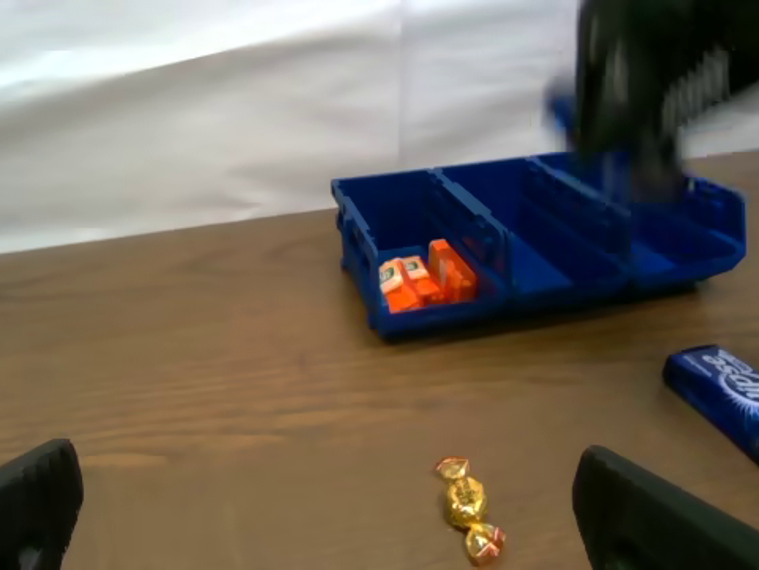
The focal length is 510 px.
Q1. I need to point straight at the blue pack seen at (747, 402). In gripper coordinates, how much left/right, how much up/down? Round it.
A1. Right: 23 centimetres, down: 11 centimetres

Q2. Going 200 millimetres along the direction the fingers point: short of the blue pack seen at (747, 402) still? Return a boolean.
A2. False

